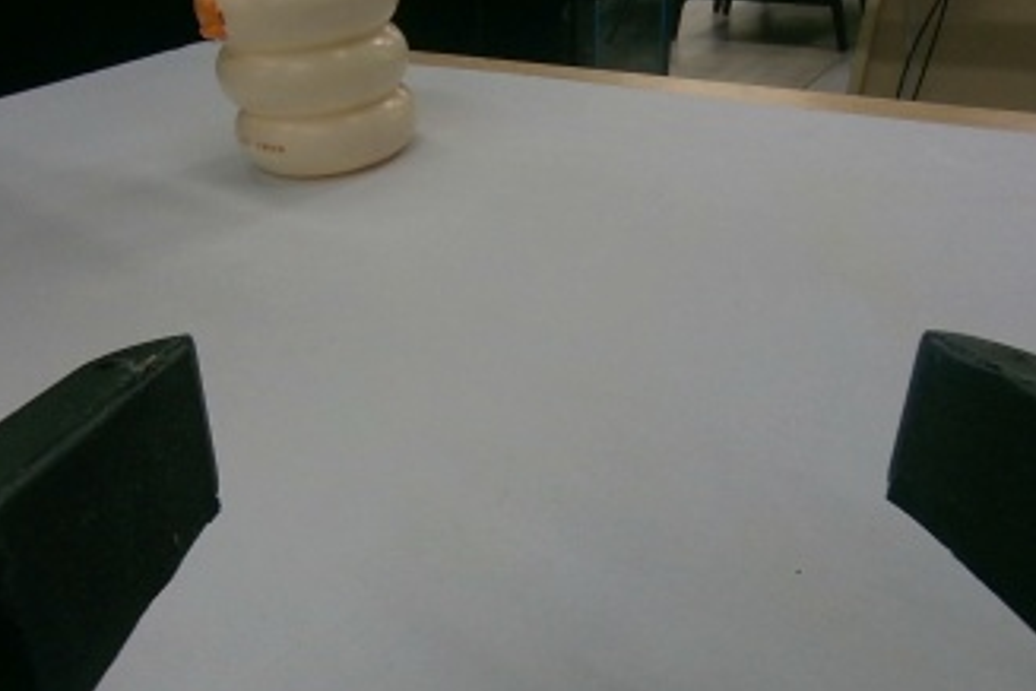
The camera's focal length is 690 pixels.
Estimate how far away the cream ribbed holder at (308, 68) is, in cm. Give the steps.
Real size ≈ 9.1 cm
Edge pixels: (223, 83), (400, 83)
Apparent size = 400 - 223 = 177 px
Distance from the camera = focal length * real size / apparent size = 690 * 9.1 / 177 = 35.5 cm
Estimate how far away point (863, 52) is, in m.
1.391
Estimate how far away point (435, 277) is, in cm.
28.1
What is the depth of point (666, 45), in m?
2.153
